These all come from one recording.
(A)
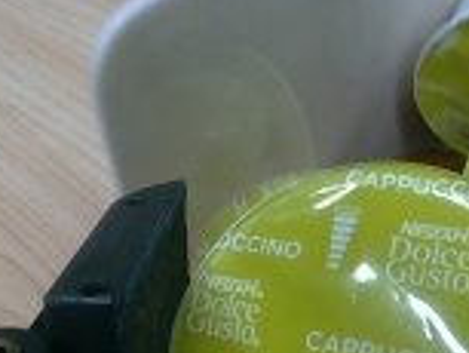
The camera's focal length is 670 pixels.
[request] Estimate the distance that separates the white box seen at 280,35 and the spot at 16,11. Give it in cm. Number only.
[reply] 18.0
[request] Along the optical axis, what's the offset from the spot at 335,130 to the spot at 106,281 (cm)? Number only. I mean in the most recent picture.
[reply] -7.4
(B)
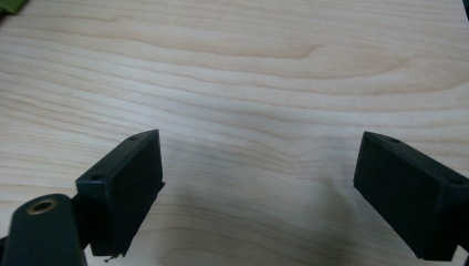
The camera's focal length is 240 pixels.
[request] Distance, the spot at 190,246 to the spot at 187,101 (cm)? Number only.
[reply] 7.3
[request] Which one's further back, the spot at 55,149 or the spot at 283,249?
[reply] spot at 55,149
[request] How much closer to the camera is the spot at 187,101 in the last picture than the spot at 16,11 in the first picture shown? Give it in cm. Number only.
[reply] 13.3
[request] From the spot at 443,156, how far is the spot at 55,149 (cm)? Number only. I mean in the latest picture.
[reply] 19.2
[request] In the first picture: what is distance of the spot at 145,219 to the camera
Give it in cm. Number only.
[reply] 8.6
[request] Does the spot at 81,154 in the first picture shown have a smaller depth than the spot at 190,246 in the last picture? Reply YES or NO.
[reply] NO
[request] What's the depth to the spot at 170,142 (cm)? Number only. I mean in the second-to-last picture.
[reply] 11.1
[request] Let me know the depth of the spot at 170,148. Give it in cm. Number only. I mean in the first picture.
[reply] 11.2
